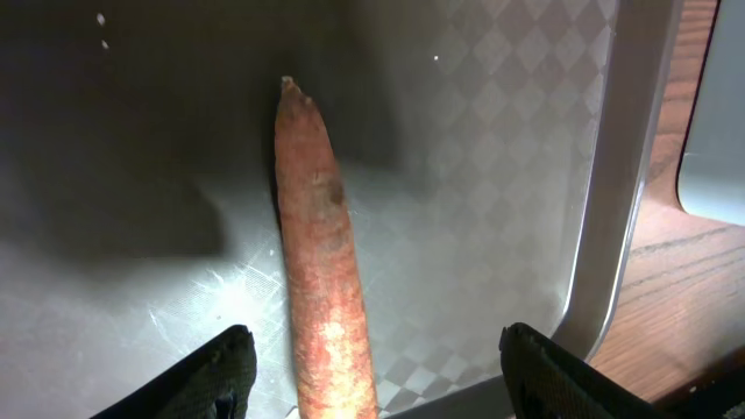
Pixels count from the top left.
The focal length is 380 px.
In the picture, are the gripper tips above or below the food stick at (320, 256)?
Below.
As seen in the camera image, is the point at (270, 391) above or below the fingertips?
Below.
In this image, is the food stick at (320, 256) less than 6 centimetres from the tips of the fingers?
Yes.
